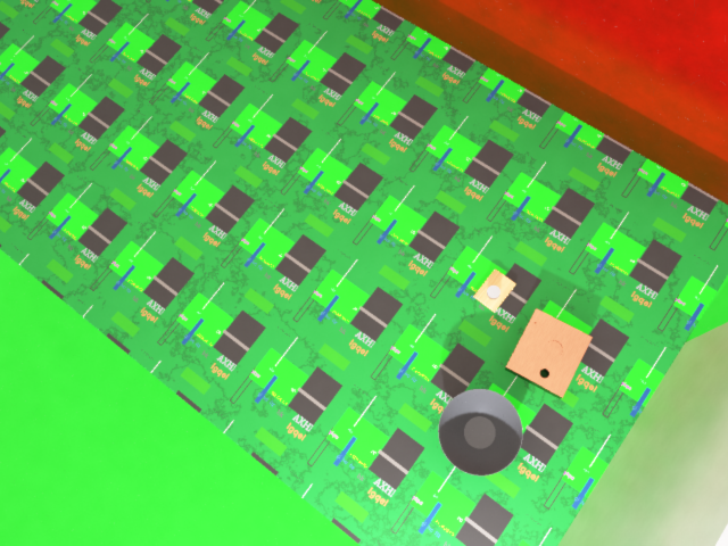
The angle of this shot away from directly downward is 19 degrees.
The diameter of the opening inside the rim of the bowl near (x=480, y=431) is 14.3 cm.
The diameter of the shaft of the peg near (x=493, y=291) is 2.5 cm.
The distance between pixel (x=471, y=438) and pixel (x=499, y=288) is 28.7 cm.
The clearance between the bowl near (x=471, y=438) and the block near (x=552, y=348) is 5.7 cm.
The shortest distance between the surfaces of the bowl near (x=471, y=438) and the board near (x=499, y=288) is 16.4 cm.
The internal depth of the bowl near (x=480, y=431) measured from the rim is 6.9 cm.
